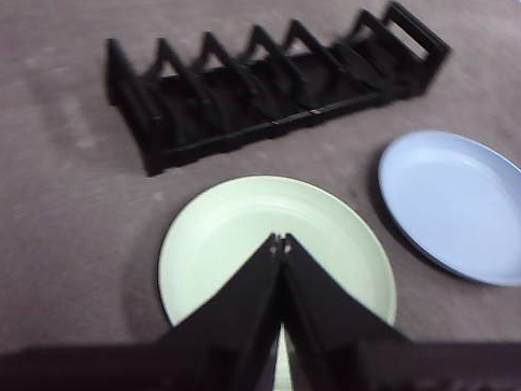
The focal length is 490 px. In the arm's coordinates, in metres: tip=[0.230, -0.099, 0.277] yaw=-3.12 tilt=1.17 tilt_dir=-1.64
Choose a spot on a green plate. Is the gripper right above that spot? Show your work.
Green plate: pixel (219, 231)
Spot straight below the gripper: below the picture
Error right in the picture ≈ -0.004 m
Error up in the picture ≈ 0.191 m
Picture right, in the arm's axes = (cos(yaw), sin(yaw)) = (cos(-3.12), sin(-3.12)) = (-1.000, -0.022)
Picture up, in the arm's axes = (-sin(yaw), cos(yaw)) = (0.022, -1.000)
Move = error right · picture right + error up · picture up = -0.004 · (-1.000, -0.022) + 0.191 · (0.022, -1.000) = (0.008, -0.191) m
Goal = tip + move = (0.230, -0.099) + (0.008, -0.191) = (0.238, -0.290) m
Distance to move = √(0.008² + (-0.191)²) = 0.191 m
Lined up (within 0.02 m)? 0.191 ≥ 0.02, so no
